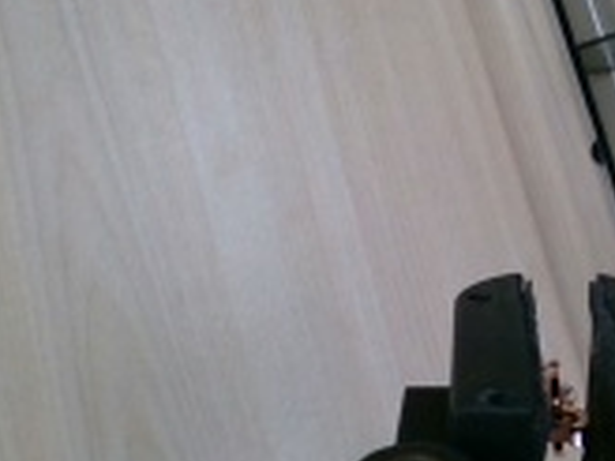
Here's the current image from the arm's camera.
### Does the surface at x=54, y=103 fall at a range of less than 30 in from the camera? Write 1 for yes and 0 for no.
1

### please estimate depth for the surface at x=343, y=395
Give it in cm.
It's roughly 22.4 cm from the lens.

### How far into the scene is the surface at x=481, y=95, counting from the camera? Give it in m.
Roughly 0.222 m.

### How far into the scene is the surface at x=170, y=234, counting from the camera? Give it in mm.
I'd estimate 245 mm.

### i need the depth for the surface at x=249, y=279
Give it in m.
Approximately 0.236 m.

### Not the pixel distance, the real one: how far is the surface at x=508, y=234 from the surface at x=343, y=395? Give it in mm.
~63 mm

